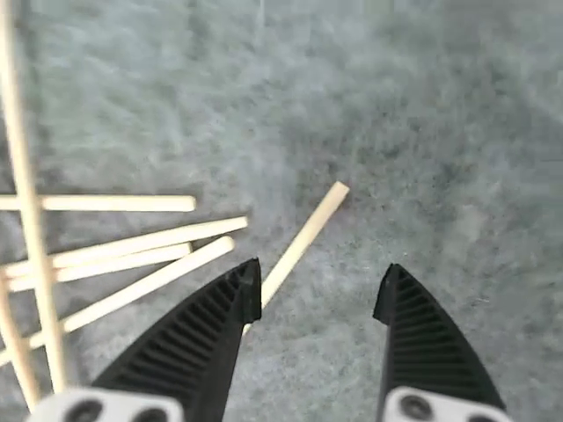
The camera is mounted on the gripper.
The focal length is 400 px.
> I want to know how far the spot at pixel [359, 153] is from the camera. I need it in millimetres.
140 millimetres.
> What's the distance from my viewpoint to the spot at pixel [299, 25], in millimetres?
136 millimetres.
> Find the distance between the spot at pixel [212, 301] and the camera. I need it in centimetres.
10.8 centimetres.
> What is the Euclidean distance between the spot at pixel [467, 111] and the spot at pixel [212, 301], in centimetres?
10.3 centimetres.
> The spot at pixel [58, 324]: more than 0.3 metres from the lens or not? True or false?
False.
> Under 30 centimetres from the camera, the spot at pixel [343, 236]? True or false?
True.
